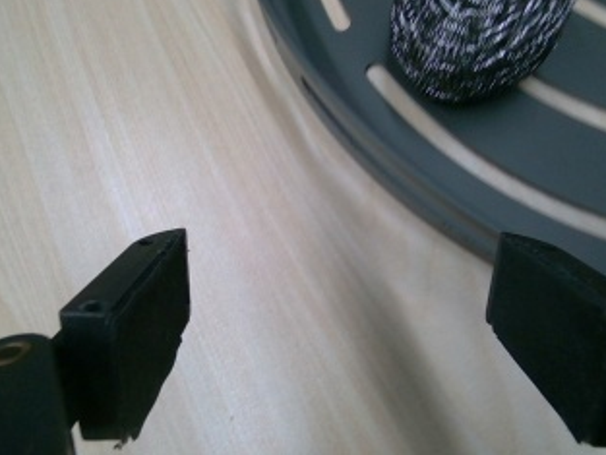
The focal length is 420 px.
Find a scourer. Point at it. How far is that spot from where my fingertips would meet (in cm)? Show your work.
Where the fingertips would meet: at (330, 247), depth ≈ 11.2 cm
Scourer: at (481, 37), depth ≈ 13.5 cm
Ahead = object depth − fingertip depth = 13.5 − 11.2 = 2.3 cm
Right of the fingertips ≈ 5.0 cm
Down from the fingertips ≈ -6.6 cm
Distance = √(ahead² + right² + down²) = √(2.3² + 5.0² + (-6.6)²) = 8.6 cm
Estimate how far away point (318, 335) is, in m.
0.165
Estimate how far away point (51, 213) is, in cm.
19.1
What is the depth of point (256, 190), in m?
0.178
